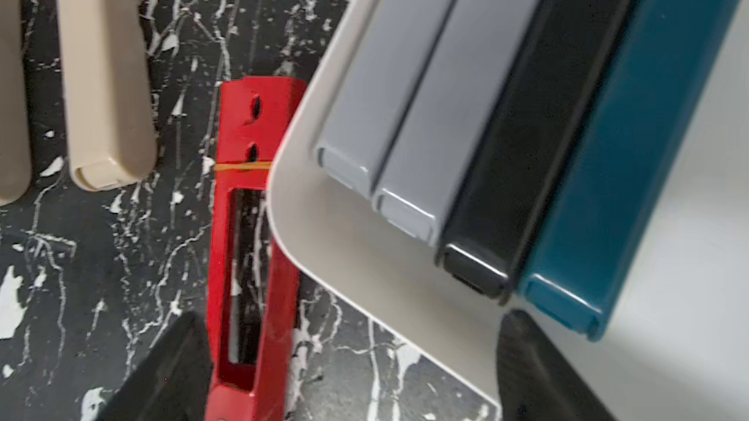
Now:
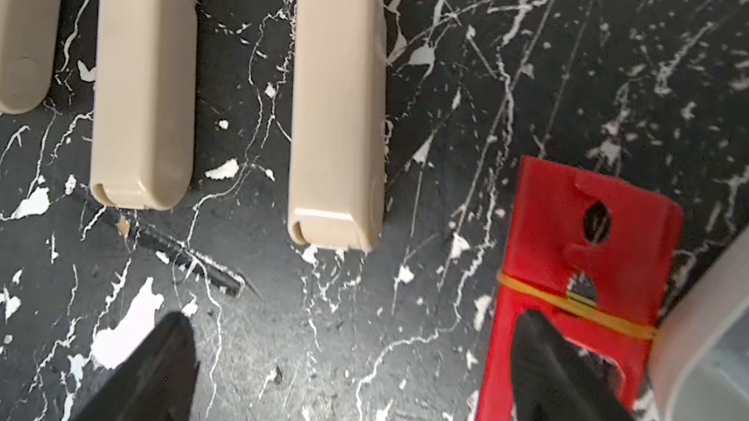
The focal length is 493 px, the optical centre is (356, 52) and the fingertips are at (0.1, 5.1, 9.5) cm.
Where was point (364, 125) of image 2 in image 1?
[109, 90]
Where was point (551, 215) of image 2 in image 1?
[235, 114]
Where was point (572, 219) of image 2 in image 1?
[245, 111]
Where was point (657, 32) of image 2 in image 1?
out of view
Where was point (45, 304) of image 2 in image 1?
out of view
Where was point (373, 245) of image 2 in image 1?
[143, 178]
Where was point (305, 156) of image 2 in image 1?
[76, 124]
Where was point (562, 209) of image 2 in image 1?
[240, 108]
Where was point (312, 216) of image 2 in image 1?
[87, 165]
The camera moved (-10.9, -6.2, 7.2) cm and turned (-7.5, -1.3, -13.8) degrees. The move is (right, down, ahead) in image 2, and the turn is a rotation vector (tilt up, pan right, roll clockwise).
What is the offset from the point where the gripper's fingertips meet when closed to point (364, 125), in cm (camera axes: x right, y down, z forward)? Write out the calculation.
In image 1: (109, 90)
Lens distortion: small
Corrected for the turn = (109, 90) rotated by (7.5, 1.3, 13.8) degrees = (127, -33)
Parallax in x = 127 − 364 = -237 px
Pixels from centre = 127 − 356 = -229 px
Depth = (focal length × move right − pixels from centre × move ahead) ÷ parallax = (493 × (-10.9) − (-229) × 7.2) ÷ (-237) = (-5373.7 − (-1648.8)) ÷ (-237) = -3724.9 ÷ (-237) = 15.7 cm
Right of the camera ≈ 0.2 cm
Down from the camera ≈ 2.1 cm
Offset = (right, down, depth) − fingertips = (0.2, 2.1, 15.7) − (0.1, 5.1, 9.5) = (0.1, -3.0, 6.2) cm
If I closed now, would that point be between the fingertips? no
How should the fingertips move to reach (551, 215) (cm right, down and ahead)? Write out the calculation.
In image 1: (235, 114)
Lens distortion: small
Corrected for the turn = (235, 114) rotated by (7.5, 1.3, 13.8) degrees = (244, 21)
Parallax in x = 244 − 551 = -307 px
Pixels from centre = 244 − 356 = -112 px
Depth = (focal length × move right − pixels from centre × move ahead) ÷ parallax = (493 × (-10.9) − (-112) × 7.2) ÷ (-307) = (-5373.7 − (-806.4)) ÷ (-307) = -4567.3 ÷ (-307) = 14.9 cm
Right of the camera ≈ 5.9 cm
Down from the camera ≈ 4.6 cm
Offset = (right, down, depth) − fingertips = (5.9, 4.6, 14.9) − (0.1, 5.1, 9.5) = (5.8, -0.5, 5.4) cm
If I closed now, would that point be between the fingertips? no
